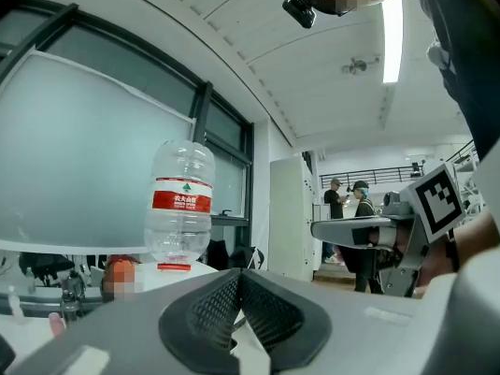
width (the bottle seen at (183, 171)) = 195 mm
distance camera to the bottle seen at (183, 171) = 417 mm
